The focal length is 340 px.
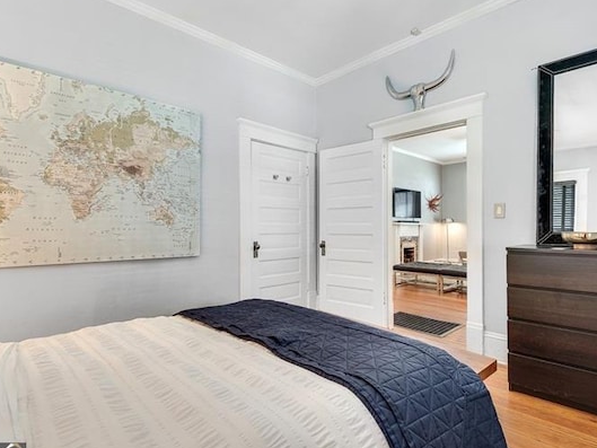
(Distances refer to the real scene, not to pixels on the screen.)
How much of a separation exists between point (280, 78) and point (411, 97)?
1.44 metres

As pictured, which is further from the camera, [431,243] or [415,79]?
[431,243]

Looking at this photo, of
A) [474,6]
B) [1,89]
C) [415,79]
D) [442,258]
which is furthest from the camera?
[442,258]

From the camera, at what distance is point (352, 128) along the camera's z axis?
12.3 ft

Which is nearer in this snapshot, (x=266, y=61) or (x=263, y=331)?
(x=263, y=331)

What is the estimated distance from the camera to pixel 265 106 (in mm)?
3629

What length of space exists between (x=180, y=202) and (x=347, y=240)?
1.73m

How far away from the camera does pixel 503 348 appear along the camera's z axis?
258 cm

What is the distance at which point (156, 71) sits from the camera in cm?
288

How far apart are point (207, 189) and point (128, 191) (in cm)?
68

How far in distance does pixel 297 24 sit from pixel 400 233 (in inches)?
189

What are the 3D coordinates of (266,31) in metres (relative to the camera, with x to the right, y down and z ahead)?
(-0.28, -1.72, 3.10)

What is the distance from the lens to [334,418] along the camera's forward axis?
900 mm

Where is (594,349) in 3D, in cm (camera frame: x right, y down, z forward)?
(171, 73, 189)

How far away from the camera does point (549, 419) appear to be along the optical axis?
74.7 inches

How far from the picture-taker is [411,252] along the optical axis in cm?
720

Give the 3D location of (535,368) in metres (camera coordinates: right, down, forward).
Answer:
(1.52, 0.93, 2.12)

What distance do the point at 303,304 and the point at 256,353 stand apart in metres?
2.69

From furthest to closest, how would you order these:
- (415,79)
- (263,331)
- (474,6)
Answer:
(415,79), (474,6), (263,331)

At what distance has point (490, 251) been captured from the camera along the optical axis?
8.76 ft

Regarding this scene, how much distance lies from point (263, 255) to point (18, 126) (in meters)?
2.14

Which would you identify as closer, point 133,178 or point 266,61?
point 133,178

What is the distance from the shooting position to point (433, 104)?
303 centimetres
